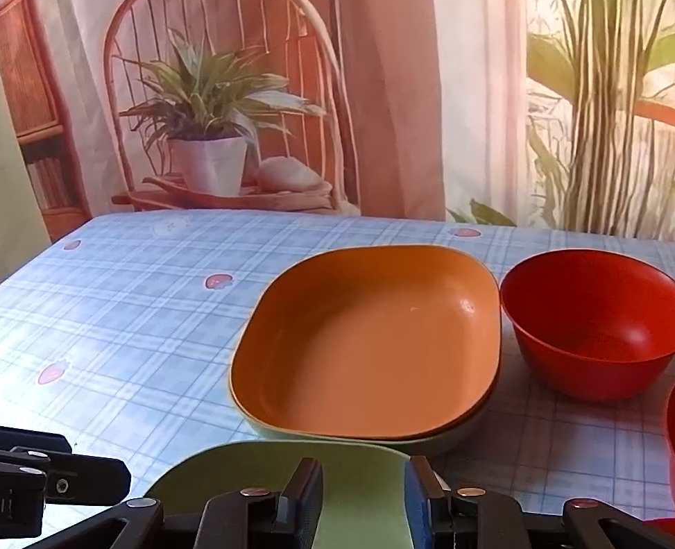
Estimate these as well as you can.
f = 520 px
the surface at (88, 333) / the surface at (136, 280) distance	8.4 cm
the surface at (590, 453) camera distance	23.8 cm
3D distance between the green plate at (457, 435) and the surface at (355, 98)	46.3 cm
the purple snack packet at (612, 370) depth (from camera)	not found
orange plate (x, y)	(381, 341)
